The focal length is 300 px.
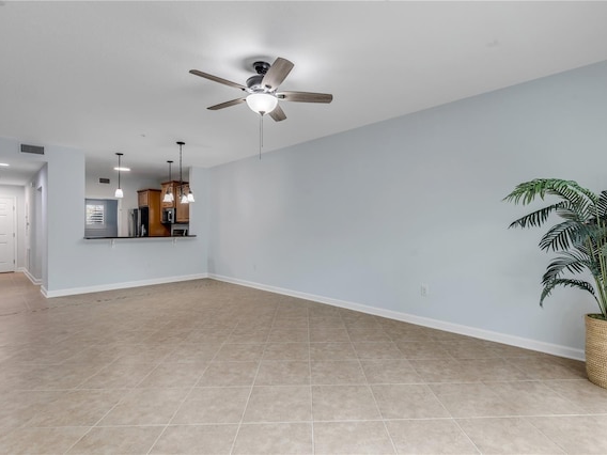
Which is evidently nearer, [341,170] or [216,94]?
[216,94]

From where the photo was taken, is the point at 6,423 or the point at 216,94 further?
the point at 216,94

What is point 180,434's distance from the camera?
6.20 ft

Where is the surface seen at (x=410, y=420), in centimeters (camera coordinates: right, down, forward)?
(71, 128, 197)

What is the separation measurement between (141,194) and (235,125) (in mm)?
5827

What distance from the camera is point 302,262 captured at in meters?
5.27

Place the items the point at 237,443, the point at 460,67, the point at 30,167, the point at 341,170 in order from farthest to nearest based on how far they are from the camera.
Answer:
the point at 30,167 → the point at 341,170 → the point at 460,67 → the point at 237,443

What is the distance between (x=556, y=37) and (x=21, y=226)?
11.9 metres

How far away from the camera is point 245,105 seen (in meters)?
3.68

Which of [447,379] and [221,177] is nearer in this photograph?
[447,379]

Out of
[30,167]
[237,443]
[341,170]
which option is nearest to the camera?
[237,443]

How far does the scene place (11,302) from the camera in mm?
5167

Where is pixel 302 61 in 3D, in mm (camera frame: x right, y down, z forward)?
(-1, -1480, 2677)

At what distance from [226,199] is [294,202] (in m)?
2.22

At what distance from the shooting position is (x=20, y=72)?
9.49ft

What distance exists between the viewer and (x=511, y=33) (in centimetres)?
228

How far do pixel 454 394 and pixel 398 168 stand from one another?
275cm

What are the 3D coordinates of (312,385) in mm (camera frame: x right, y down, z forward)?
(77, 1274, 2429)

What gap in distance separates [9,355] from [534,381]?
4824mm

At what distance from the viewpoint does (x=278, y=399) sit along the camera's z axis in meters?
2.23

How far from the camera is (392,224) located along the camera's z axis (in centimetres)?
408

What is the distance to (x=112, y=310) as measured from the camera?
15.3 ft

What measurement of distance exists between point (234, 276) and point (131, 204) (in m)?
4.74
